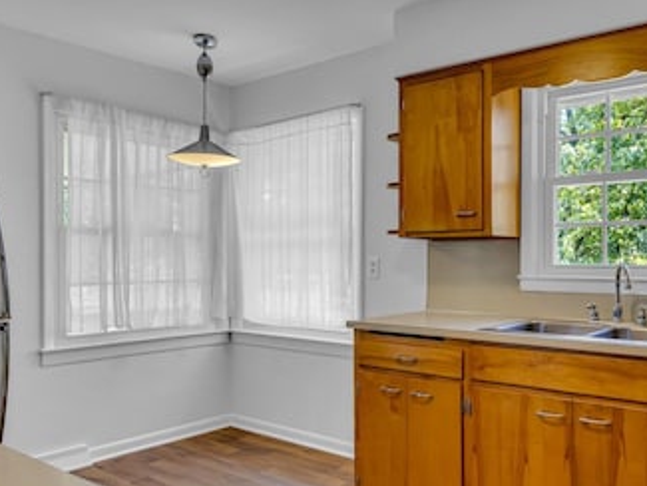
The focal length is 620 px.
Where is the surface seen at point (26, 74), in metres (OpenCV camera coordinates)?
(-1.63, -0.93, 3.77)

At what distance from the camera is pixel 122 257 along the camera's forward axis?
4.06 metres

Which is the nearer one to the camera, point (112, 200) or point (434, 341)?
point (434, 341)

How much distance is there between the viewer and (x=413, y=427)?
8.80 ft

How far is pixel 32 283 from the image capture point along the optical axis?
374 centimetres

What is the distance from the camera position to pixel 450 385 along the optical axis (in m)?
2.54

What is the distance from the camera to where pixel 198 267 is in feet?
14.8

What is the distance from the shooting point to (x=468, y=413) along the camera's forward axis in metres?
2.47

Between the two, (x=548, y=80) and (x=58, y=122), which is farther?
(x=58, y=122)

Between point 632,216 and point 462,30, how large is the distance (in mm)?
1195

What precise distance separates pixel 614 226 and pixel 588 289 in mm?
332

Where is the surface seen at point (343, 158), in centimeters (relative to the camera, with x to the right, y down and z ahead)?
(14, -53, 395)

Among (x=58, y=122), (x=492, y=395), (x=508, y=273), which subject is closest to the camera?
(x=492, y=395)

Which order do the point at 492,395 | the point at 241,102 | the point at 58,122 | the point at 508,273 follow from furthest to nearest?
the point at 241,102, the point at 58,122, the point at 508,273, the point at 492,395

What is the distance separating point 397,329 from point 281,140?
6.60ft

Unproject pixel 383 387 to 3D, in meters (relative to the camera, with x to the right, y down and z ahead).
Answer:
(0.28, 0.67, 2.81)

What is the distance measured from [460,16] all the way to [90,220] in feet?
8.03

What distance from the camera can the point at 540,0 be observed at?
2.70 m

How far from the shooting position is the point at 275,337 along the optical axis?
14.2 feet

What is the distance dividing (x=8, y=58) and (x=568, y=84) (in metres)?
2.98

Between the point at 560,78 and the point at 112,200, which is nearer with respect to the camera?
the point at 560,78

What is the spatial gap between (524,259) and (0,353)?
2.32 metres

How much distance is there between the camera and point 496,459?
237 centimetres
